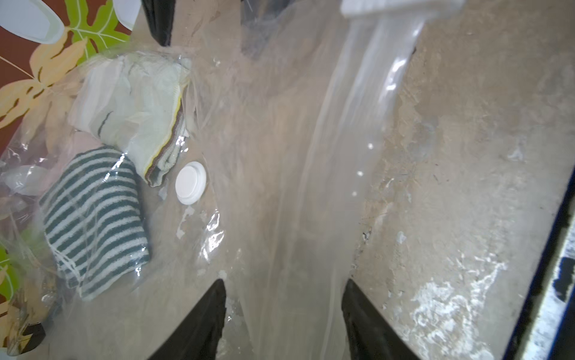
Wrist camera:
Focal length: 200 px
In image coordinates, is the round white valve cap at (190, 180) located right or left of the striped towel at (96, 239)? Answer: Right
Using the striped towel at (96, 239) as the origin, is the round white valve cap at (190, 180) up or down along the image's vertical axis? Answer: Up
